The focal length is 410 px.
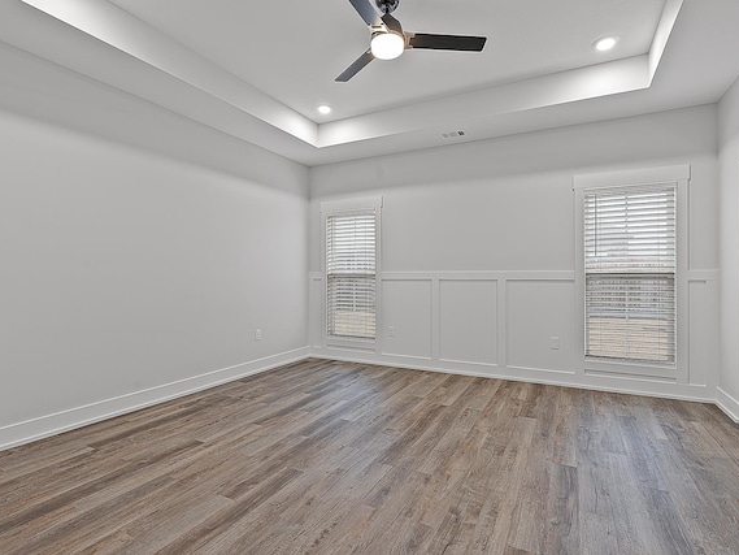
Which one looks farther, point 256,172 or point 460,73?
point 256,172

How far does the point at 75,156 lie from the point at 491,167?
4.01m

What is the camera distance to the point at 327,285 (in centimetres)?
581

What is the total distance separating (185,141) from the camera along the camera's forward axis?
414 centimetres

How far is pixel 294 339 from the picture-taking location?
5633 millimetres

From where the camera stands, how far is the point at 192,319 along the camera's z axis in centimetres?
420

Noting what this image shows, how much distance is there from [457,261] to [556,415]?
208 centimetres

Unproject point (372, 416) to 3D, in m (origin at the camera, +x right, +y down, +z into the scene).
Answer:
(0.03, 1.17, 3.43)

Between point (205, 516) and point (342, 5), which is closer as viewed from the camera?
point (205, 516)

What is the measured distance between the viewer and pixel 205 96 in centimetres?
368

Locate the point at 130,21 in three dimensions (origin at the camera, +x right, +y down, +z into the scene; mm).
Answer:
(-1703, -1828, 2953)

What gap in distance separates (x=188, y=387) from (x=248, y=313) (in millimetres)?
1075

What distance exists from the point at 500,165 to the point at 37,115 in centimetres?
425

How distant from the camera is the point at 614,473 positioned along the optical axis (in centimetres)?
239

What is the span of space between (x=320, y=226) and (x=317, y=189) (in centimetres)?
55

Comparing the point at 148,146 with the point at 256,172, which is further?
the point at 256,172

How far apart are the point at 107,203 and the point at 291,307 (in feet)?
8.59

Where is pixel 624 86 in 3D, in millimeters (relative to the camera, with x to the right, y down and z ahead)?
(2200, -1649, 3436)

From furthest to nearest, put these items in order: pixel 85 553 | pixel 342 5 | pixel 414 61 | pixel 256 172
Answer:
1. pixel 256 172
2. pixel 414 61
3. pixel 342 5
4. pixel 85 553

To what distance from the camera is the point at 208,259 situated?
4376mm

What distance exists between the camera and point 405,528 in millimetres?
1914

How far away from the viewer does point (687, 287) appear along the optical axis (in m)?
3.76

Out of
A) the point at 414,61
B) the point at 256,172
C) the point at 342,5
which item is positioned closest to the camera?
the point at 342,5
